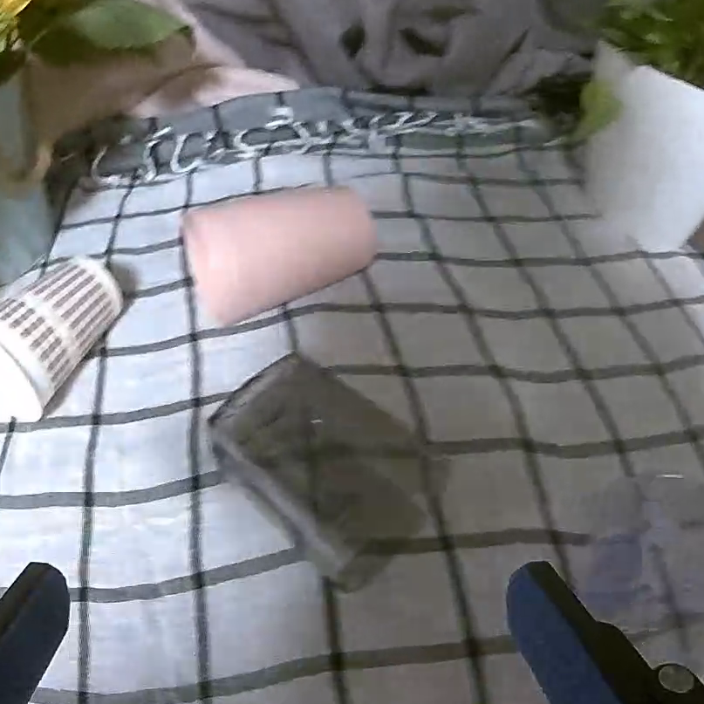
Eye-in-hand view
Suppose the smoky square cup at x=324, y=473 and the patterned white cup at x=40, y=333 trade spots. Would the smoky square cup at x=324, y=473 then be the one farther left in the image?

Yes.

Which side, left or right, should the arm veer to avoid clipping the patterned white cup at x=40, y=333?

Right.

